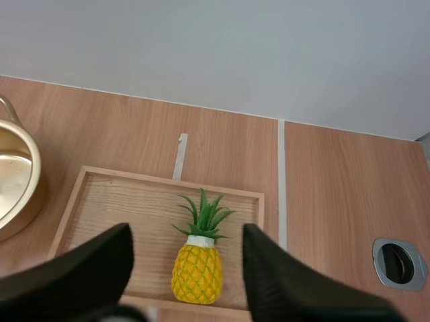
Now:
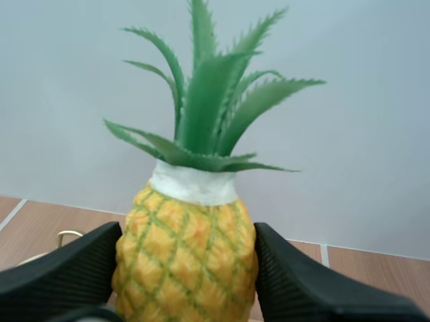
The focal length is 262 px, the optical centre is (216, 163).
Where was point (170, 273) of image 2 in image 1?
moved
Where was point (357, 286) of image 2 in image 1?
on the gripper
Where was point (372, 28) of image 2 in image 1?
out of view
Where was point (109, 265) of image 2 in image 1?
on the gripper
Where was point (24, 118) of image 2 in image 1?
out of view
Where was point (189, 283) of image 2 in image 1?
moved
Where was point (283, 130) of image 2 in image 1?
out of view
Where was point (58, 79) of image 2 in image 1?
out of view
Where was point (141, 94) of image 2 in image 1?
out of view
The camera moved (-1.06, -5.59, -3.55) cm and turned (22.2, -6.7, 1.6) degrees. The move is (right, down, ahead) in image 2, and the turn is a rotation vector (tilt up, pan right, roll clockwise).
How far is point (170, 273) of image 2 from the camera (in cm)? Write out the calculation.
Match in image 1: it moved, so can't triangulate
Depth ≈ 8.3 cm
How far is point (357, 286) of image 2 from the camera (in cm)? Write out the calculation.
Match in image 1: it moves with the camera, so can't triangulate
Depth ≈ 6.4 cm
